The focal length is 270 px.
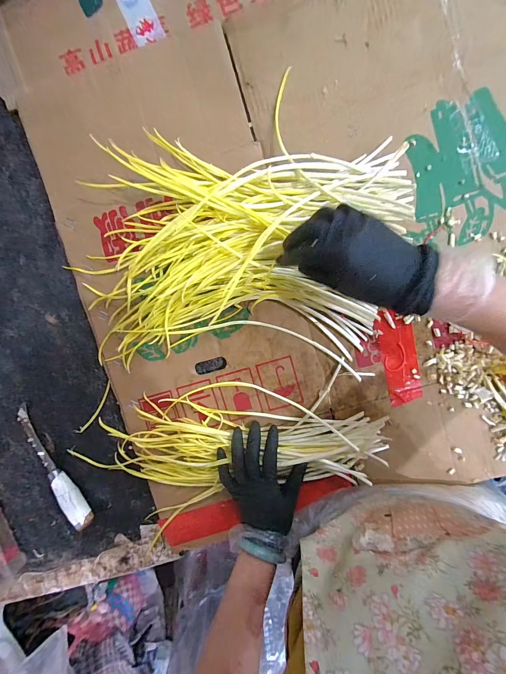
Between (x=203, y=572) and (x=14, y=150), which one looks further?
(x=203, y=572)

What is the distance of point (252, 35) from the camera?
32.4 centimetres

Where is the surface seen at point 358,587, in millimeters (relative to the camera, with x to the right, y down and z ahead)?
(77, 182, 193)

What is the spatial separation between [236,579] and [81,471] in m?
0.276

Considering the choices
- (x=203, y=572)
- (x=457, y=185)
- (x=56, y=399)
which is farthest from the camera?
(x=203, y=572)

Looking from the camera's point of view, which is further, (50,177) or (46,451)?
(46,451)

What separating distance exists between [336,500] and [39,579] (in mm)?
491

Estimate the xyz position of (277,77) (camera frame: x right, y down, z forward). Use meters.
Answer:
(0.030, -0.320, 0.327)

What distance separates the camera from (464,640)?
0.495ft

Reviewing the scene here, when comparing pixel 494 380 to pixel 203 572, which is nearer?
pixel 494 380

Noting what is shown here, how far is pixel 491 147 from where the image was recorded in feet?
1.085

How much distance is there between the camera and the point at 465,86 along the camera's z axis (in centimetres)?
32.5

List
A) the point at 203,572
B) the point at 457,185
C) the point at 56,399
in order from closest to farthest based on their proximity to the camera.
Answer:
the point at 457,185 < the point at 56,399 < the point at 203,572

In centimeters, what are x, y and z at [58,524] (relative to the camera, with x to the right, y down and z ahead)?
(-30.7, 29.5, 41.9)

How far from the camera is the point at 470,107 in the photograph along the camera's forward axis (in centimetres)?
32.5

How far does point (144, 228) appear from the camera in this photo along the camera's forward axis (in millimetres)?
356

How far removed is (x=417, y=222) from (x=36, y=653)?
3.223 ft

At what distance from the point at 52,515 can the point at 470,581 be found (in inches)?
20.99

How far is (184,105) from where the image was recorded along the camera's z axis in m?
0.345

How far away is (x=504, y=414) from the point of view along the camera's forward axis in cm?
35.5

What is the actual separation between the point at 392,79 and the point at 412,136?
0.240ft

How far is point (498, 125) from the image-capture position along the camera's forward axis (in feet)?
1.077

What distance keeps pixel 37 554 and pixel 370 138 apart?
0.784m
